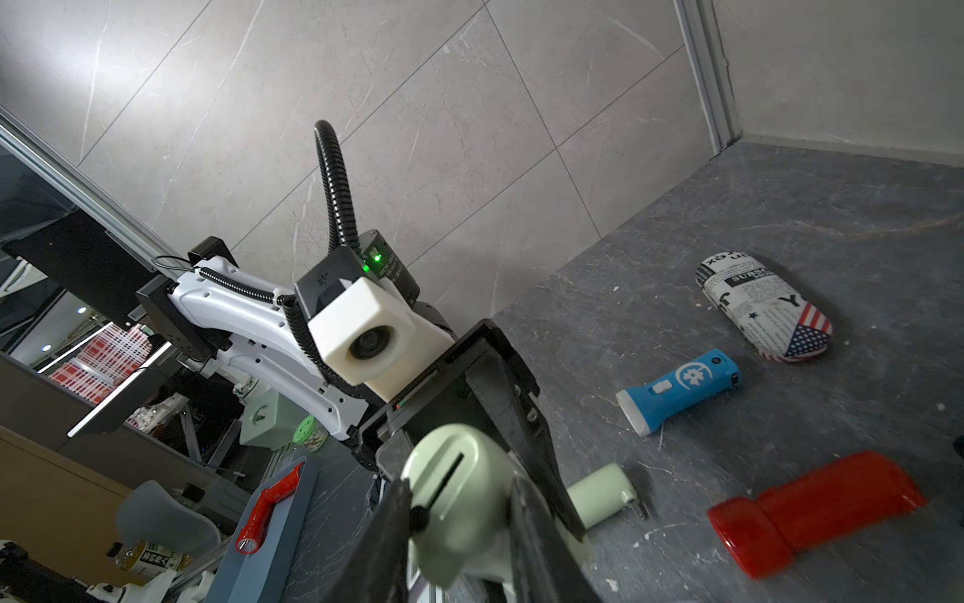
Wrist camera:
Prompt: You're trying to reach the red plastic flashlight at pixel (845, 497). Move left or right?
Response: right

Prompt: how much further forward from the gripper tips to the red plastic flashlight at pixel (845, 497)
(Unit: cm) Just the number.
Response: 9.2

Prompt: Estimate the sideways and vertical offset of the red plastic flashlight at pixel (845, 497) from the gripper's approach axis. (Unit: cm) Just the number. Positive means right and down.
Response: 26.2, 12.8

